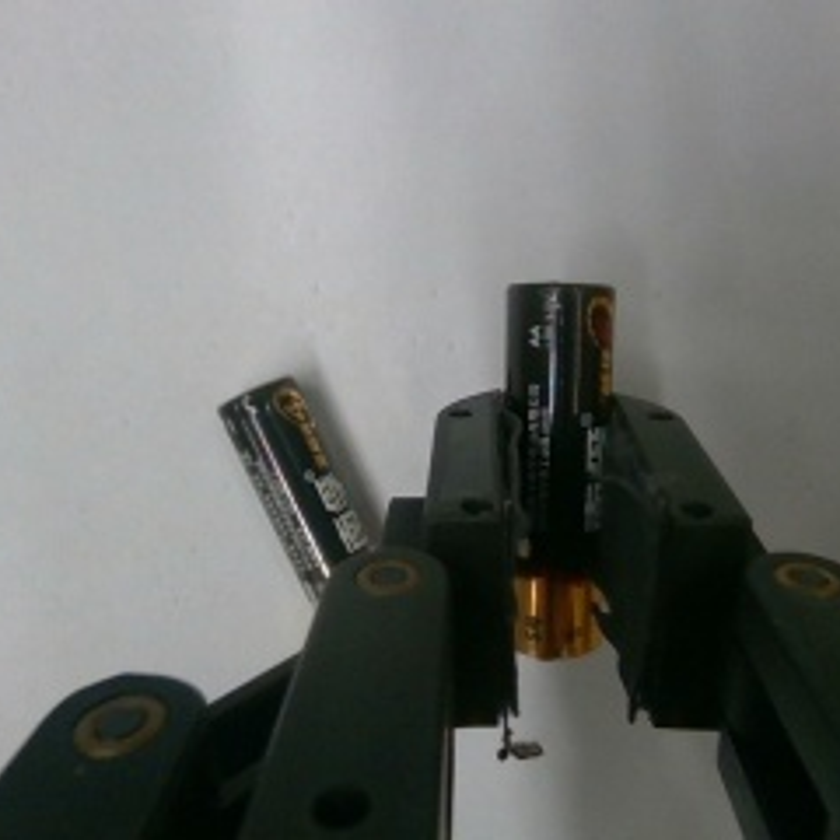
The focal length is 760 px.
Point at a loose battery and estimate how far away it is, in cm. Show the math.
Location: (302, 477)
Edges: (264, 503), (330, 471)
Size in the image = √((330 - 264)² + (503 - 471)²) = 73 px
Physical size ≈ 1.3 cm
Depth = focal length · physical size / size in the image = 760 · 1.3 / 73 = 13.5 cm
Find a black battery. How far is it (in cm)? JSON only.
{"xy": [561, 372], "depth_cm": 8.8}
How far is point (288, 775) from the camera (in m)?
0.049
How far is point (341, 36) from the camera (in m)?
0.136
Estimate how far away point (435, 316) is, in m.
0.139
